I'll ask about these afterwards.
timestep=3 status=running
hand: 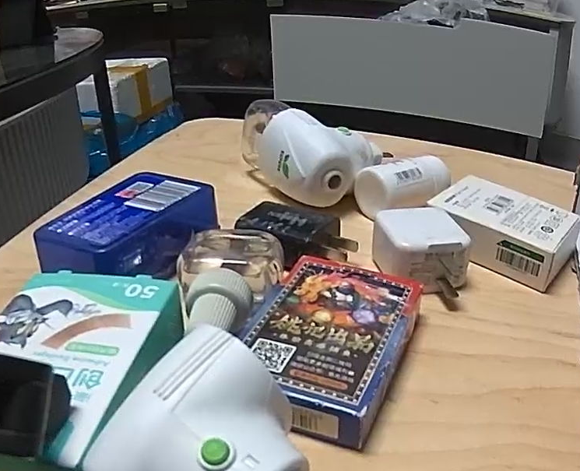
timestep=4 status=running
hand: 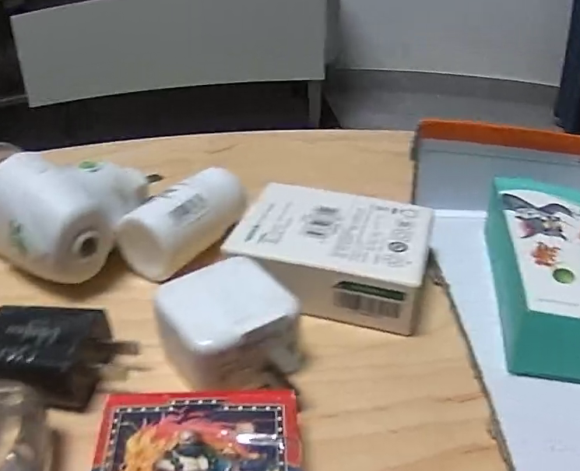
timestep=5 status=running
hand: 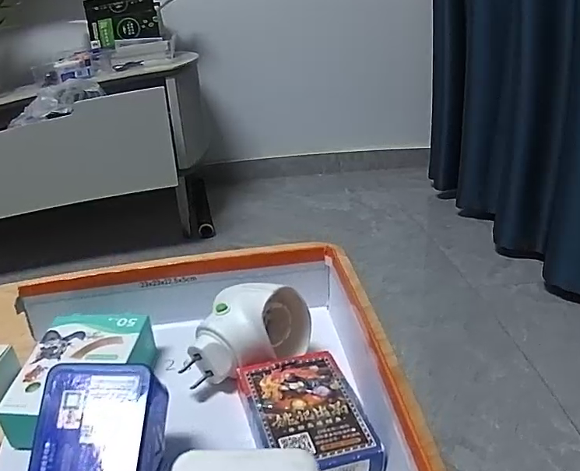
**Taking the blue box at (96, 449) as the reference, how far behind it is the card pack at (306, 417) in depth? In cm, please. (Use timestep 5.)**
5

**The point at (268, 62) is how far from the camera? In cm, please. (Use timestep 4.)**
104

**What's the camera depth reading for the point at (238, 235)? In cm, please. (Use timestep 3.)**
28

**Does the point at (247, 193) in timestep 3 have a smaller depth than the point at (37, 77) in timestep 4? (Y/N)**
Y

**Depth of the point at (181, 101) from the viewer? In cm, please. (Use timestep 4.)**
145

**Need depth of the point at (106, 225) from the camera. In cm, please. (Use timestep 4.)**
23

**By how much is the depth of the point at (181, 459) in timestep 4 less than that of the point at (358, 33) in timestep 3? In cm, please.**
100

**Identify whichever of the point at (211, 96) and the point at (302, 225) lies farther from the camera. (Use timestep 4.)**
point at (211, 96)

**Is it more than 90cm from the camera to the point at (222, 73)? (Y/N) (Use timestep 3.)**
Y

